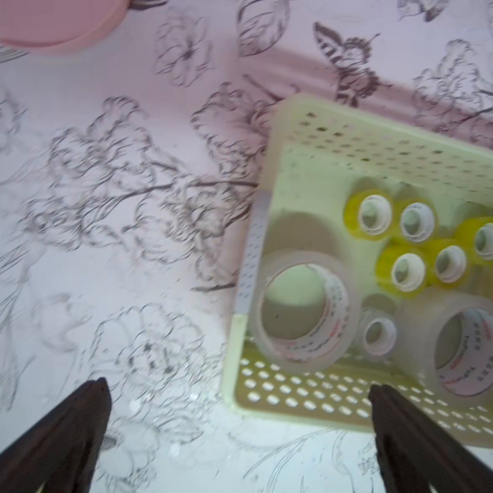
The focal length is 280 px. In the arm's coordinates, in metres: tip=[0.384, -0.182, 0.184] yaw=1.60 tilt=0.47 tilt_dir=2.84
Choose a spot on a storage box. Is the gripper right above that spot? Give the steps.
Storage box: at (390, 145)
Going straight down, the gripper lands at: (208, 293)
Gap right in the image ≈ 0.136 m
Gap up in the image ≈ 0.117 m
Image right, in the arm's axes = (cos(yaw), sin(yaw)) = (cos(1.60), sin(1.60)) = (-0.029, 1.000)
Image up, in the arm's axes = (-sin(yaw), cos(yaw)) = (-1.000, -0.029)
Move = gap right × image right + gap up × image up = 0.136 × (-0.029, 1.000) + 0.117 × (-1.000, -0.029) = (-0.121, 0.133) m
New position = tip + move = (0.384, -0.182) + (-0.121, 0.133) = (0.263, -0.049) m
Length of the move = √((-0.121)² + 0.133²) = 0.180 m
Lined up (within 0.02 m)? 0.180 ≥ 0.02, so no
